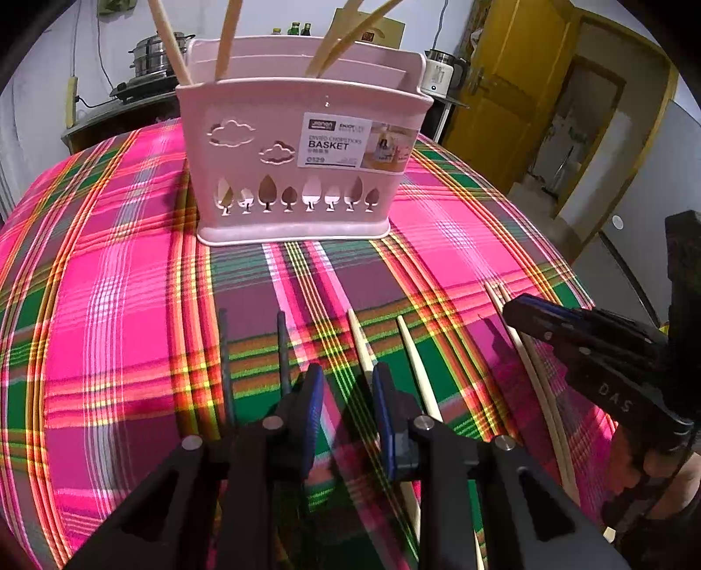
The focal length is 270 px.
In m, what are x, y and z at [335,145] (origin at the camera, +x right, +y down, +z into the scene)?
(-0.006, -0.087, 0.134)

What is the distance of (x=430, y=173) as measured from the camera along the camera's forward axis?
0.977ft

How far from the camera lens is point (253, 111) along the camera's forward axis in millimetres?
105

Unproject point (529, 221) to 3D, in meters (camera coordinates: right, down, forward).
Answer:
(0.241, -0.105, 0.284)

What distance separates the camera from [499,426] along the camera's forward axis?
12.5cm

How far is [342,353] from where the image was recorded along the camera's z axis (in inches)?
5.43

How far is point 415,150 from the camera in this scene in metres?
0.342

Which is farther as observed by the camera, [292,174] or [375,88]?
[292,174]

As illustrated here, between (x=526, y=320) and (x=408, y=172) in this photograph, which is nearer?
(x=526, y=320)

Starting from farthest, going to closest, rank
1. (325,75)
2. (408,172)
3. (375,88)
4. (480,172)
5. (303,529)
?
(480,172) > (408,172) > (325,75) > (375,88) > (303,529)

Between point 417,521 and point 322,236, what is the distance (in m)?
0.181

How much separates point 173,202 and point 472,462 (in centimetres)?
26.0

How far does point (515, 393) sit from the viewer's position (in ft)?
0.456

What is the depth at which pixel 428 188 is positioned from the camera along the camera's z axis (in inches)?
10.58

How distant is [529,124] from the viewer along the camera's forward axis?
118.6 centimetres

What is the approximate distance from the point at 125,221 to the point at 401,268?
0.230 metres

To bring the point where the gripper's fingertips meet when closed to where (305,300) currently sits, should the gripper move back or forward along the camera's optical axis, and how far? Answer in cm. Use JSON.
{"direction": "forward", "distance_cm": 2.2}

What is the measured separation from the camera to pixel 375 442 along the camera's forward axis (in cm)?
11.3

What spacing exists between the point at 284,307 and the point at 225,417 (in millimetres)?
67

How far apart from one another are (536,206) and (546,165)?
1.017 metres

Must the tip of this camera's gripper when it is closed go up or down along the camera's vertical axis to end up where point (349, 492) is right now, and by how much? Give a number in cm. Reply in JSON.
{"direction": "down", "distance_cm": 4.9}

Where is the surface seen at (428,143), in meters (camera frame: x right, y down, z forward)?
(0.137, -0.265, 0.381)

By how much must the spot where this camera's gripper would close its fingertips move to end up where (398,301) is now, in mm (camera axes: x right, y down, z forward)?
(32, -35, 34)

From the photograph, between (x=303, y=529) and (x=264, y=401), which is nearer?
(x=303, y=529)

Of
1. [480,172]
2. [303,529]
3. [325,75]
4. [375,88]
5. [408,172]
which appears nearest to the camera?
[303,529]

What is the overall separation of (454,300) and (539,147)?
3539 millimetres

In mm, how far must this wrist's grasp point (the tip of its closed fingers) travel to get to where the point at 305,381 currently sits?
30
